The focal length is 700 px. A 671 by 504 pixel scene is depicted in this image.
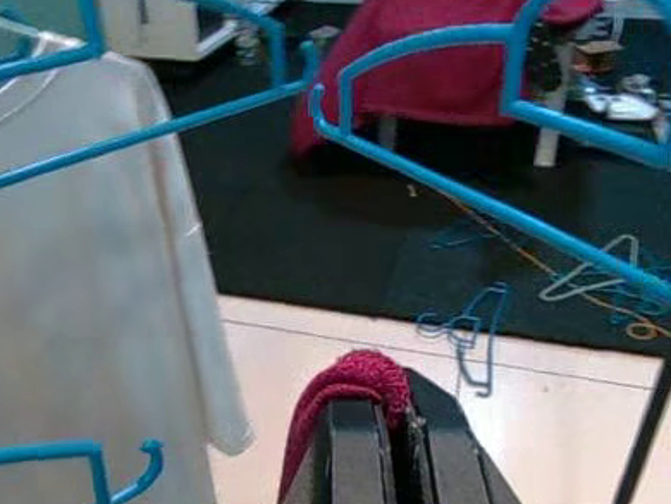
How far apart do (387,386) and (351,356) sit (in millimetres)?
16

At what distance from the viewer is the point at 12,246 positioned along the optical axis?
42.7 cm

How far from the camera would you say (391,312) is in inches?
52.80

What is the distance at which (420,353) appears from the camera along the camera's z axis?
125.4cm

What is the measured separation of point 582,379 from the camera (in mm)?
1196

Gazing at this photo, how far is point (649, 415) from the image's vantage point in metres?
0.69

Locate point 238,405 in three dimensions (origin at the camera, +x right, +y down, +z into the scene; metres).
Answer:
(-0.082, 0.129, 0.574)

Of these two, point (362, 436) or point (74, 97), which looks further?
point (74, 97)

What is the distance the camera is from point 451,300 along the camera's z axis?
137.0cm

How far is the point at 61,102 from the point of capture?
1.369ft

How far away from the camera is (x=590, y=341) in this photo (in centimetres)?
126.8

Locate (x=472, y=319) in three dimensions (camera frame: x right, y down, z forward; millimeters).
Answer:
(260, 129, 1323)

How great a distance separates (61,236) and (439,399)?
1.314 ft

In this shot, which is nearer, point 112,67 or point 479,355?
point 112,67

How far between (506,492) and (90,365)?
1.483 feet

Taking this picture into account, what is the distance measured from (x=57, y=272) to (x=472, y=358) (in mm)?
916

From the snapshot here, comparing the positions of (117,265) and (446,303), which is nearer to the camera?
(117,265)

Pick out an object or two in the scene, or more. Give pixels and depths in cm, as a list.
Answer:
- red cloth (355, 379): 9.6 cm
